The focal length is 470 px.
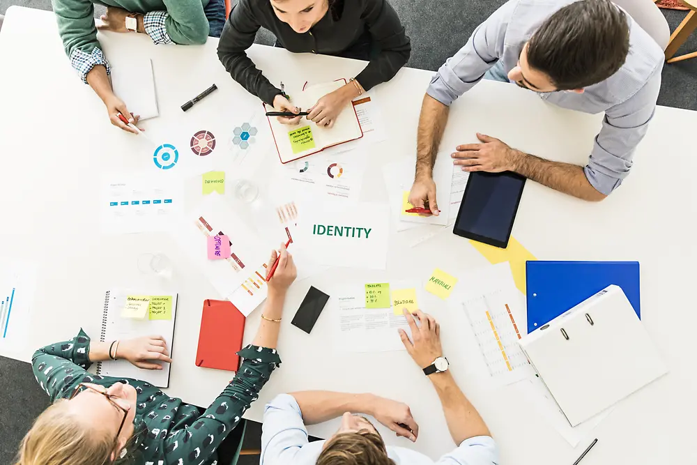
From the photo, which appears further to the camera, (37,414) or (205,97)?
(37,414)

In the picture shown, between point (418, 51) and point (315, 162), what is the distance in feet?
3.51

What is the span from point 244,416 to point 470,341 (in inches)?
27.5

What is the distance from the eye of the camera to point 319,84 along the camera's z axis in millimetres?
1482

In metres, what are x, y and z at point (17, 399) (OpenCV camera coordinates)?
(-1.51, 0.76, 2.13)

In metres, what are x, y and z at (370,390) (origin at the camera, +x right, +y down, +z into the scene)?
(0.06, 0.46, 1.36)

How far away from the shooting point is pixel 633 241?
136 centimetres

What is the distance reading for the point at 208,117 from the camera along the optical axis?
150 cm

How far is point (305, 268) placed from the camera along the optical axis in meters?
1.41

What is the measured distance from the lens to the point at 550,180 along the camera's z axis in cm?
137

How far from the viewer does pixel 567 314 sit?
1.32 m

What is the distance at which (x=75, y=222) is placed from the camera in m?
1.49

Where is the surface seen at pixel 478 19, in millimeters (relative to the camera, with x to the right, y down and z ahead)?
(615, -1009, 2209)

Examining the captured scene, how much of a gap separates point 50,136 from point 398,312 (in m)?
1.26

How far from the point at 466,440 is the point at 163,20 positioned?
1.55m

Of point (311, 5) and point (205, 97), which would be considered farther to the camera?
point (205, 97)

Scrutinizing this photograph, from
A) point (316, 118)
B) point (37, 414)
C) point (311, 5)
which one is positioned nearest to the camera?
point (311, 5)

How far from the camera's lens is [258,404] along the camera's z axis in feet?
4.54

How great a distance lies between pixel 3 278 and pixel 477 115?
1580mm

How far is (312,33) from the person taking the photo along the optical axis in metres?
1.45

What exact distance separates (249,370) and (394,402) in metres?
0.42

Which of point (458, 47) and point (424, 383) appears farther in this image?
point (458, 47)

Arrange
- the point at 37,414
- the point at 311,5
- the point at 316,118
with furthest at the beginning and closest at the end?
the point at 37,414 → the point at 316,118 → the point at 311,5
